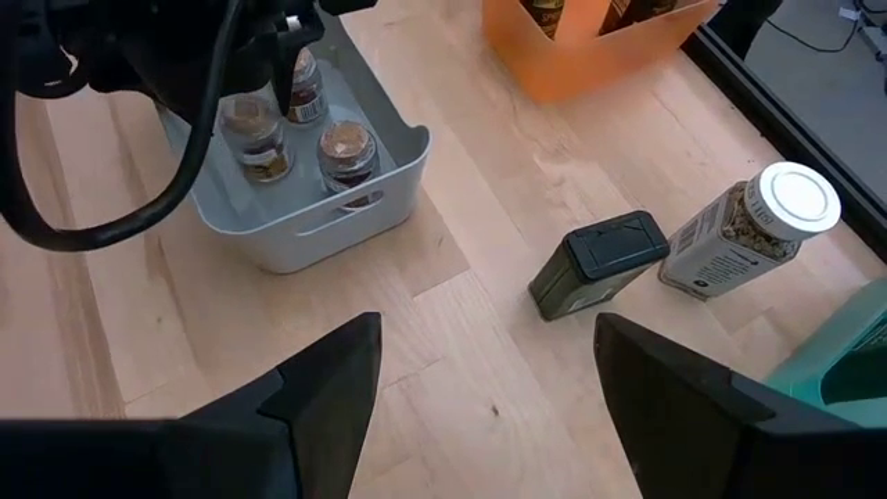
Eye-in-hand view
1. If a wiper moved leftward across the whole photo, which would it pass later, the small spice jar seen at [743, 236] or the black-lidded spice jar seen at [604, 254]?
The black-lidded spice jar
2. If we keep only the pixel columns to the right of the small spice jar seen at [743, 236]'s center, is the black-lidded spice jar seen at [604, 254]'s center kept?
No
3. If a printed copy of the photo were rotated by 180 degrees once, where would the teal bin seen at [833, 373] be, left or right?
Left
